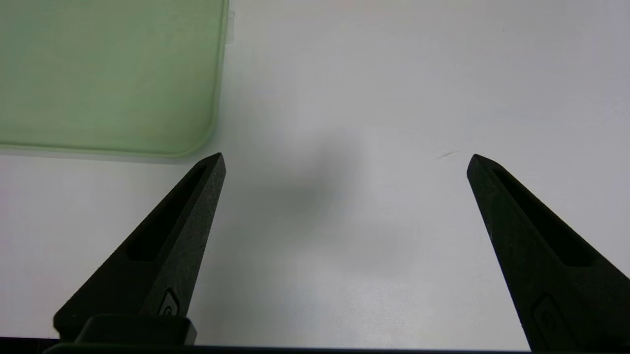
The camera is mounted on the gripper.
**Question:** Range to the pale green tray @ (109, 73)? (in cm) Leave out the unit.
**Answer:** 27.1

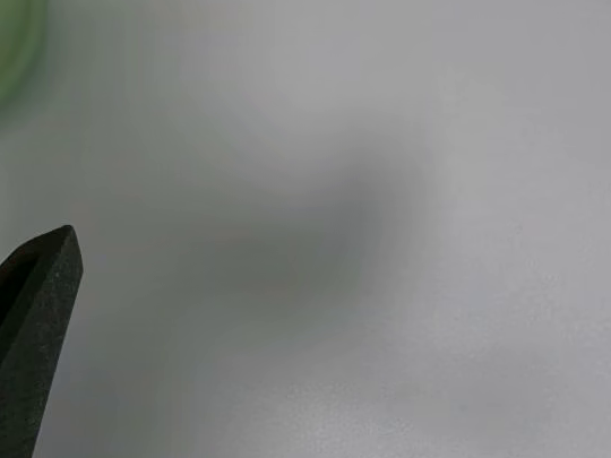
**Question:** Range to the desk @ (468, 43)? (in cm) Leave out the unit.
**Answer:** 24.1

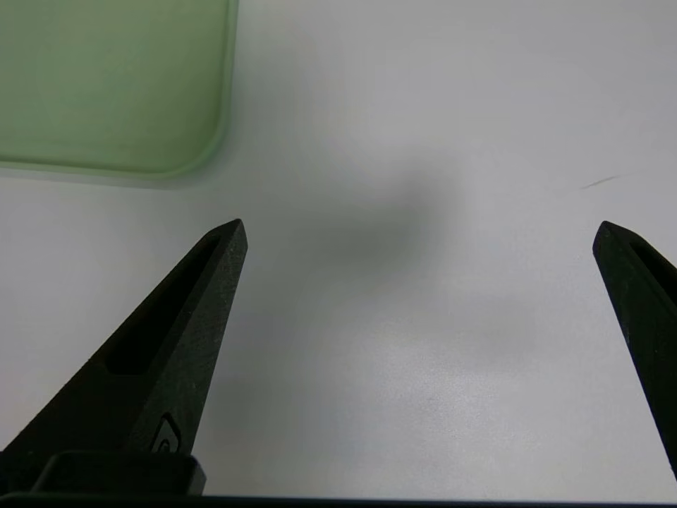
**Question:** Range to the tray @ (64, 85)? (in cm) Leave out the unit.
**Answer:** 24.9

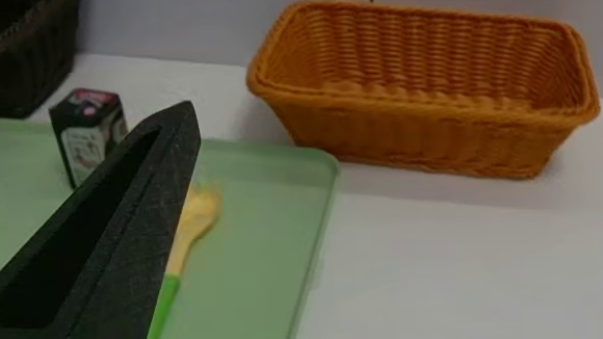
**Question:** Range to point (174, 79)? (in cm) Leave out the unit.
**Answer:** 74.1

